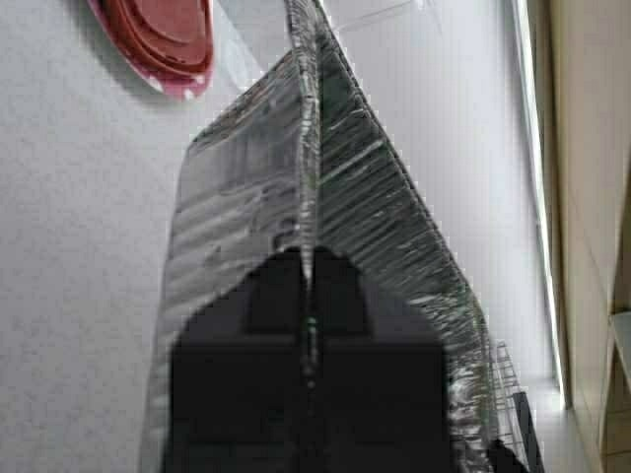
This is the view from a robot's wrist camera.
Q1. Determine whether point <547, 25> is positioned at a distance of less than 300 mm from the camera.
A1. No

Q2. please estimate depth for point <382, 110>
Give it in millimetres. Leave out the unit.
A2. 772

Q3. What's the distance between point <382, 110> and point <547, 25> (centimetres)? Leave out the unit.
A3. 19.9

